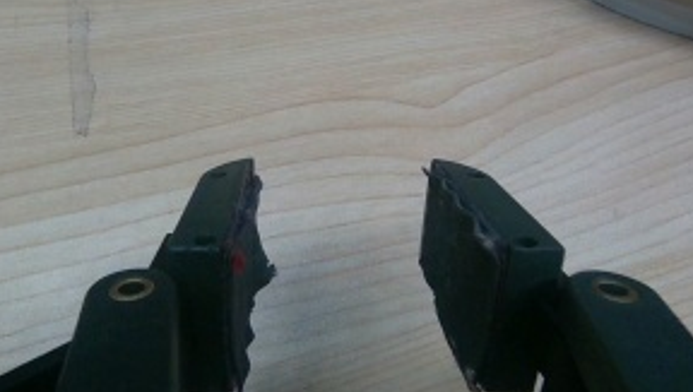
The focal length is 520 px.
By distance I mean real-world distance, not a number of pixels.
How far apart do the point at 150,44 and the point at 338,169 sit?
9.5 cm

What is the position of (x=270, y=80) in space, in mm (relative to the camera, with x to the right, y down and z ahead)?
(-29, -43, 192)

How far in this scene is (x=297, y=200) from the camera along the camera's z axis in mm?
163

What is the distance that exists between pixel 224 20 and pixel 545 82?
12.7 centimetres

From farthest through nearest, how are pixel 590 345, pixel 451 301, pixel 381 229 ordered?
pixel 381 229, pixel 451 301, pixel 590 345

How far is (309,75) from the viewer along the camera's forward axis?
0.639 feet

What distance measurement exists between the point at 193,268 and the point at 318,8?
17.0 centimetres

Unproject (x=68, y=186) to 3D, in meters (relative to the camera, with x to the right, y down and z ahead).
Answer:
(-0.089, -0.003, 0.159)

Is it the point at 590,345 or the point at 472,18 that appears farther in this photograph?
the point at 472,18

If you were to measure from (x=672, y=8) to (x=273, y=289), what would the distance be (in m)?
0.191

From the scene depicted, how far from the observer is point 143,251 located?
14.9 centimetres

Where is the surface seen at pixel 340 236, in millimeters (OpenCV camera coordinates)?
(-2, 12, 157)

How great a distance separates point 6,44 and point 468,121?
18.2 centimetres

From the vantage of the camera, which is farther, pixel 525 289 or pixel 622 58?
pixel 622 58

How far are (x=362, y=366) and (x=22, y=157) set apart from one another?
129 millimetres

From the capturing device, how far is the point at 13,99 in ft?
0.586

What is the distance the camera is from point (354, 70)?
19.8 cm

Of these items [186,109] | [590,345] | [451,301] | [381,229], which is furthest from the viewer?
[186,109]

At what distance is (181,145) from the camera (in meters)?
0.172

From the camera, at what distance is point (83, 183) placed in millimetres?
161

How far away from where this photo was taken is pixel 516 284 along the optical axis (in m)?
0.077

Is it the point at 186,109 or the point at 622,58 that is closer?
the point at 186,109

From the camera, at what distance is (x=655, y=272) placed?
15.8cm
